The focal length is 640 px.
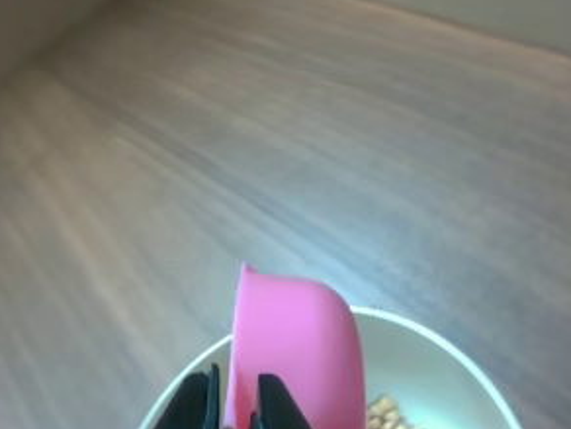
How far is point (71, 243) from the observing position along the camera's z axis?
56.3 cm

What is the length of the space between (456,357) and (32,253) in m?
0.439

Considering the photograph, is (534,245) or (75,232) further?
(75,232)

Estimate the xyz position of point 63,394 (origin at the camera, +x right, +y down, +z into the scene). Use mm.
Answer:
(-160, 130, 455)

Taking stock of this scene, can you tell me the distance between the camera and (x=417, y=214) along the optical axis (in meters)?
0.438

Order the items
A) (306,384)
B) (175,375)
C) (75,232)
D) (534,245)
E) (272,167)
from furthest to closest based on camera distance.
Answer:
(75,232) → (272,167) → (175,375) → (534,245) → (306,384)

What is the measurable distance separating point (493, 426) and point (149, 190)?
391 mm

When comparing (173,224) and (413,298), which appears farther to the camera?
(173,224)

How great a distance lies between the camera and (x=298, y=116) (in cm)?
55.3

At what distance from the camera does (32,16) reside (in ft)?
2.738

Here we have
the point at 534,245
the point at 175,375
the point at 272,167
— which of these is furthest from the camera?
the point at 272,167

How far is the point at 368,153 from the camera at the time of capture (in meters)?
0.493

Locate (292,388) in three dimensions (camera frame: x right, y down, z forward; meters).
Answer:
(0.001, 0.027, 0.103)

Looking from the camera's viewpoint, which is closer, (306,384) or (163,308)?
(306,384)

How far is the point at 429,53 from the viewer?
1.772ft

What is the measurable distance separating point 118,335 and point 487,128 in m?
0.309

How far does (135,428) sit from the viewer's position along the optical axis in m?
0.414

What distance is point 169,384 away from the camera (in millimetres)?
425

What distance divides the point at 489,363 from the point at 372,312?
0.113m

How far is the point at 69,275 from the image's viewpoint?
1.758ft

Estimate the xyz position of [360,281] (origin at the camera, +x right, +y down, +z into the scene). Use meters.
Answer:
(0.048, 0.043, 0.422)

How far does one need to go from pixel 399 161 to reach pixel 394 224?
0.191 feet

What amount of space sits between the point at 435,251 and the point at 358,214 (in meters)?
0.065
